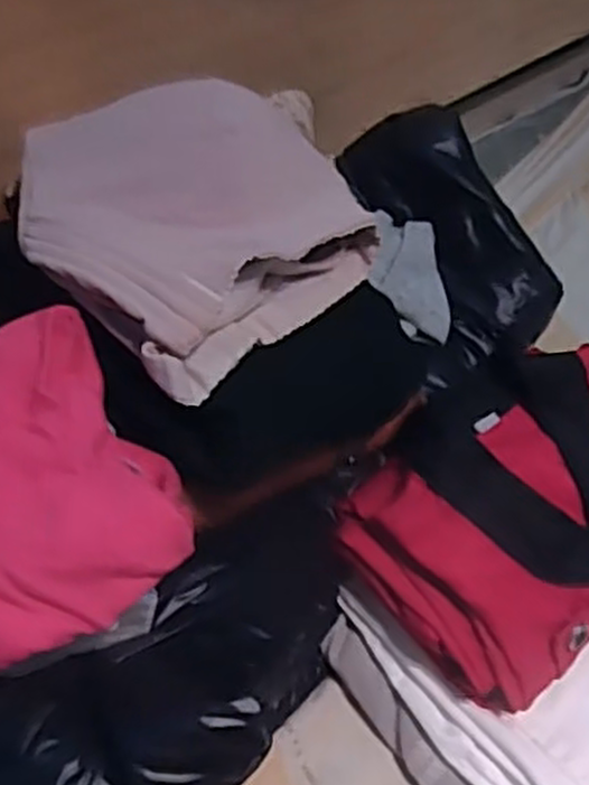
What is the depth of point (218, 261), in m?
0.401
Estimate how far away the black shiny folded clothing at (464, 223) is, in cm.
61.9
